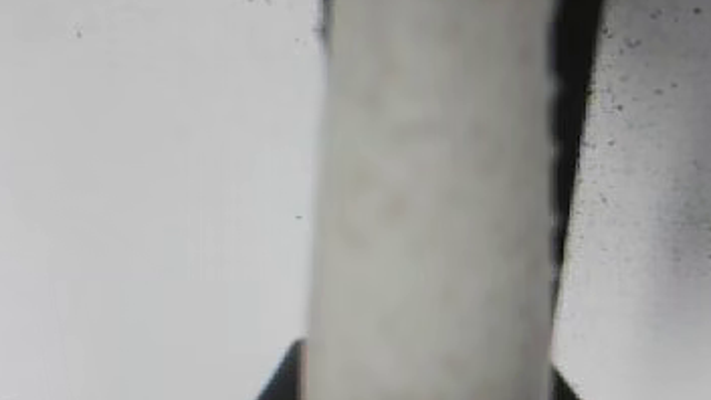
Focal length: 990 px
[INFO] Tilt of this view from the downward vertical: 39 degrees
